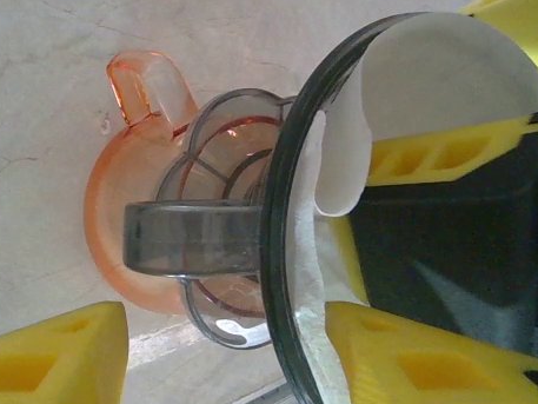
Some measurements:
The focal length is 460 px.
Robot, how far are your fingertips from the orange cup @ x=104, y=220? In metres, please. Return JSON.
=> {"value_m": 0.149}
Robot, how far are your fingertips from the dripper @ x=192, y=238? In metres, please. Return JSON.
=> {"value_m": 0.027}
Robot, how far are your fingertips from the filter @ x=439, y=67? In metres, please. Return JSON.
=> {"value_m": 0.081}
